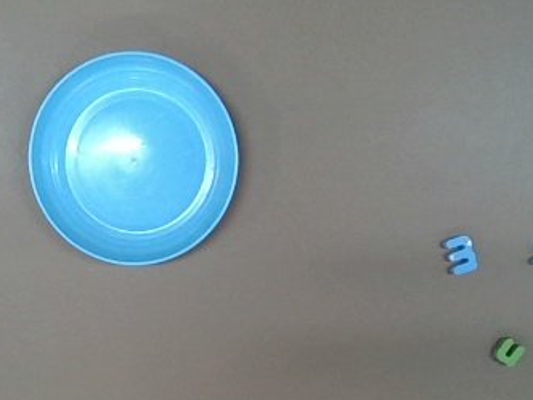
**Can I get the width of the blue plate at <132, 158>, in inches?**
roughly 7.7 inches

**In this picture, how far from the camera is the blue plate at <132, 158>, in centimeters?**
Estimated at 60.5 centimeters.

